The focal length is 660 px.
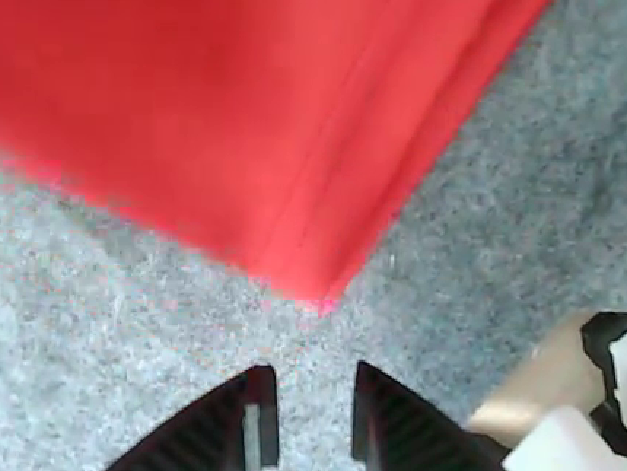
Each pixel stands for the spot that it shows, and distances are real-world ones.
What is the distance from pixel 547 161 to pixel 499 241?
20 millimetres

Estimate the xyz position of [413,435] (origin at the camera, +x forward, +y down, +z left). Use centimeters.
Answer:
(10.8, 3.3, -1.6)

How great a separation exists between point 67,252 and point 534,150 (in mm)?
100

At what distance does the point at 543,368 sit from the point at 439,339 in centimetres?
2.5

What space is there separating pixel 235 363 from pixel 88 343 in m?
0.03

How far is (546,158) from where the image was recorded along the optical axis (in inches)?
5.69

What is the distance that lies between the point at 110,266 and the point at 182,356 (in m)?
0.03

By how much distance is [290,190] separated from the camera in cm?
13.6

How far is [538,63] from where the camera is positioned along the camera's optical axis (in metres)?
0.14

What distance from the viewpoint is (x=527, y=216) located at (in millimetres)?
149

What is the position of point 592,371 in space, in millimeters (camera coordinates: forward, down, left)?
(155, 32, -65)

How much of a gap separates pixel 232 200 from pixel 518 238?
65mm

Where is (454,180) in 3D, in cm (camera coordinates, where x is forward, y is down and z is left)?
(14.6, -1.2, -3.1)

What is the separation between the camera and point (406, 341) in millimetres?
159

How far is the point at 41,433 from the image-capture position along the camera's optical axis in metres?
0.16

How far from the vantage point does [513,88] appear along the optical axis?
5.42 inches

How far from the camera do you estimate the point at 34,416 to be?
0.15 metres

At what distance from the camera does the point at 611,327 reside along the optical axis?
14.8cm
